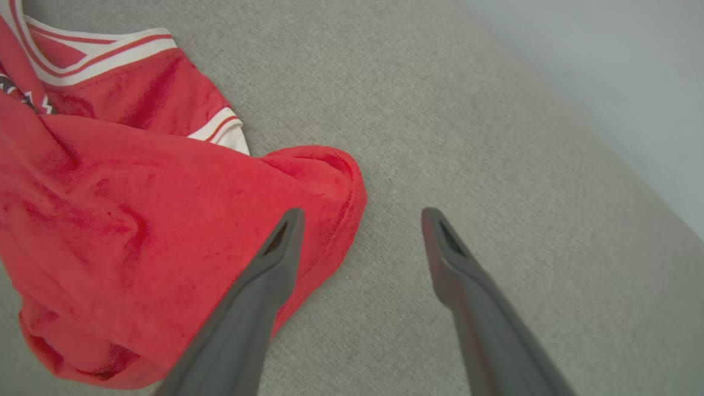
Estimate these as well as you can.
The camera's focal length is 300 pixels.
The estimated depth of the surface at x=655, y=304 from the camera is 25.4 cm.
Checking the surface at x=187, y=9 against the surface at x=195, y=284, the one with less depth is the surface at x=195, y=284.
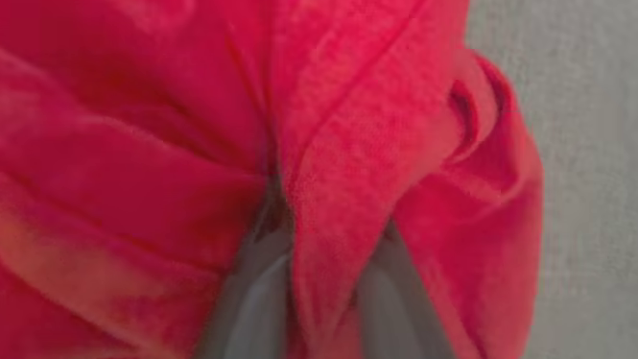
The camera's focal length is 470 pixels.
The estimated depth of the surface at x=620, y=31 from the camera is 17.0 cm.
